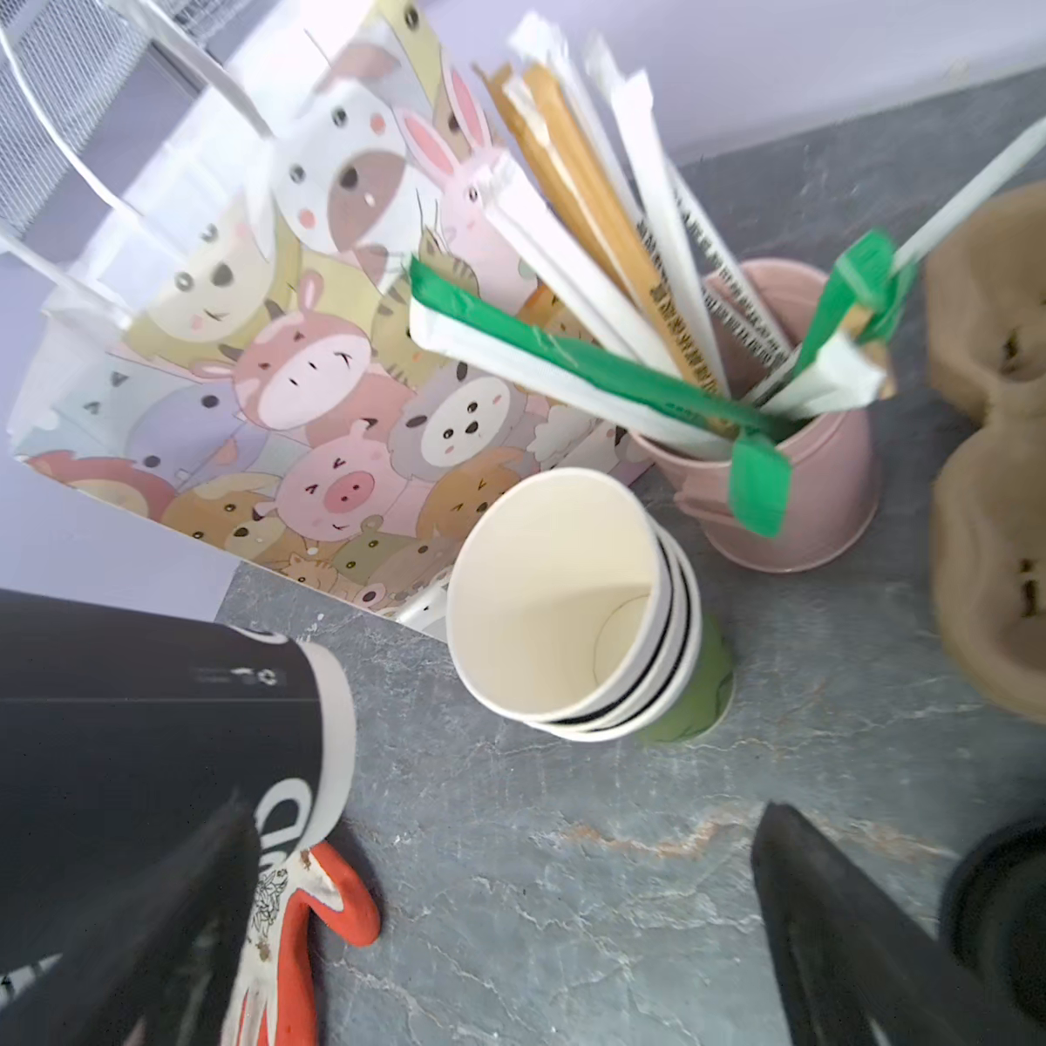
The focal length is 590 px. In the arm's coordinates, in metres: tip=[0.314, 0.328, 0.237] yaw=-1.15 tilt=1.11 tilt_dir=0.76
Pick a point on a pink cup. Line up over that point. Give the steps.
Pink cup: at (829, 510)
Spot straight below the gripper: (789, 875)
Offset right in the image ≈ 0.056 m
Offset up in the image ≈ 0.126 m
Image right, in the arm's axes = (cos(yaw), sin(yaw)) = (cos(-1.15), sin(-1.15)) = (0.408, -0.913)
Image up, in the arm's axes = (-sin(yaw), cos(yaw)) = (0.913, 0.408)
Move = offset right × image right + offset up × image up = 0.056 × (0.408, -0.913) + 0.126 × (0.913, 0.408) = (0.138, 0.000) m
New position = tip + move = (0.314, 0.328) + (0.138, 0.000) = (0.452, 0.328) m
Distance to move = √(0.138² + 0.000²) = 0.138 m
Lined up already (within 0.02 m)? 0.138 ≥ 0.02, so no
